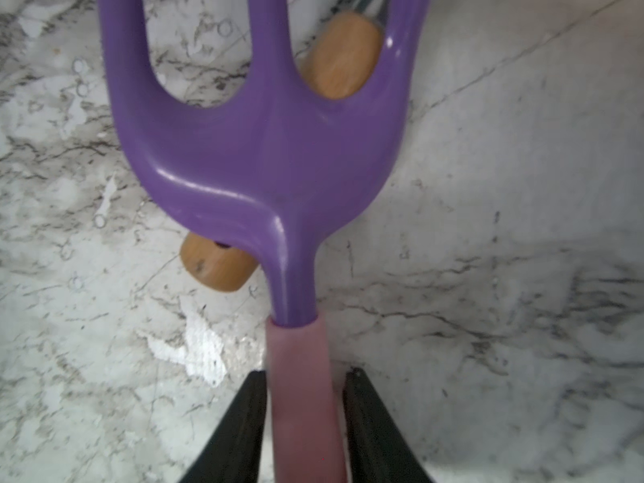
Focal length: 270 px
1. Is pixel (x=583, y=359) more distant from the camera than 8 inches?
No.
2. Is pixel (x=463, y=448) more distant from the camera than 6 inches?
No.
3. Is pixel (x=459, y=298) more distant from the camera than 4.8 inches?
No.
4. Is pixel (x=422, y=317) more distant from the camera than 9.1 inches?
No.
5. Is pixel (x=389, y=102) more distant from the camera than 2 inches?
Yes.
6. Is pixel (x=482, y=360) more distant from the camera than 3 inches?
Yes.
